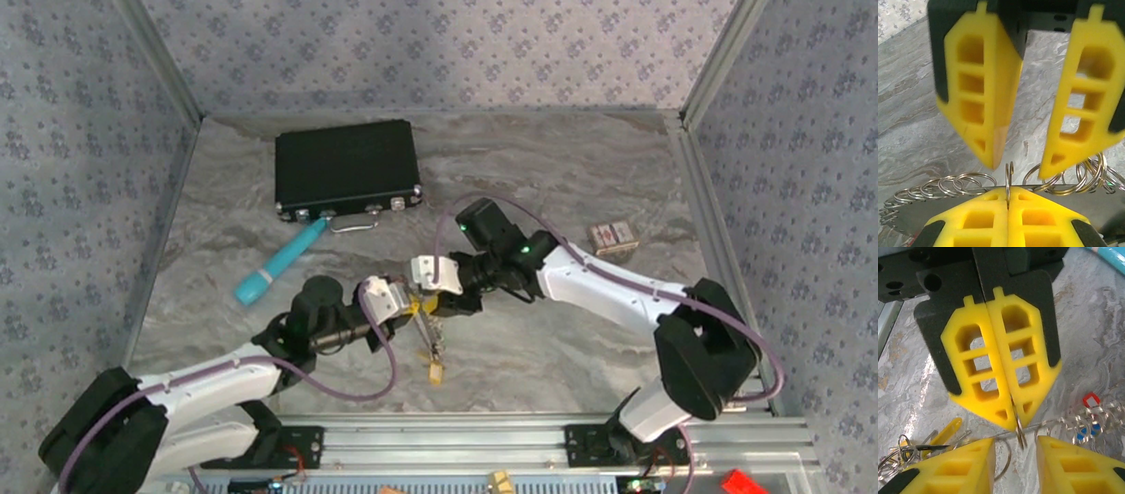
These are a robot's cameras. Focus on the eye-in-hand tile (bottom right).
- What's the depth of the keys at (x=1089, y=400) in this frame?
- 229 mm
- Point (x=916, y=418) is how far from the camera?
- 216 mm
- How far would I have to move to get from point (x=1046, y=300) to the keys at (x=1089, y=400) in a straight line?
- 186 mm
